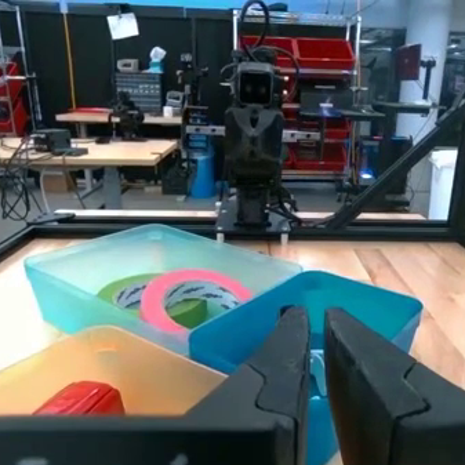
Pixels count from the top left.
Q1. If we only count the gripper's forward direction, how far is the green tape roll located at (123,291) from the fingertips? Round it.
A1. 36 centimetres.

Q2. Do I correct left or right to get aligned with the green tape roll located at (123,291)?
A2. Left.

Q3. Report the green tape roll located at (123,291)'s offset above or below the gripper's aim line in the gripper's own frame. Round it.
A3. Down by 16 centimetres.

